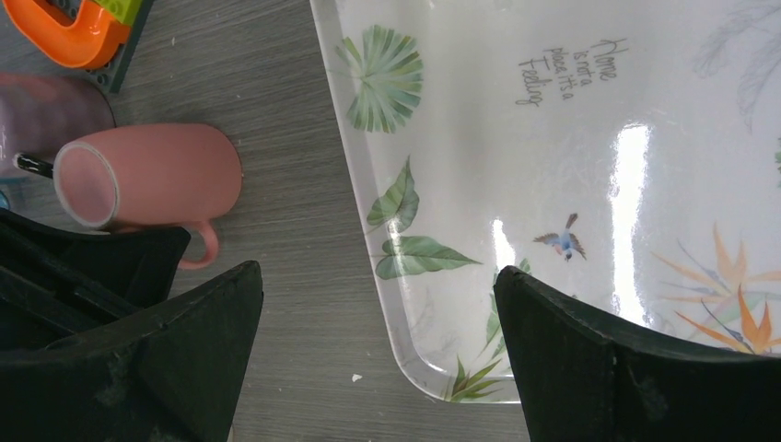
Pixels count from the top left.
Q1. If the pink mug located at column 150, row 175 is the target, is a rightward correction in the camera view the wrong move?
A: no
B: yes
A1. B

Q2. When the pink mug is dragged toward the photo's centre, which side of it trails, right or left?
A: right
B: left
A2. B

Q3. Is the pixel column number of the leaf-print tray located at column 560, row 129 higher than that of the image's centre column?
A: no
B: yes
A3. B

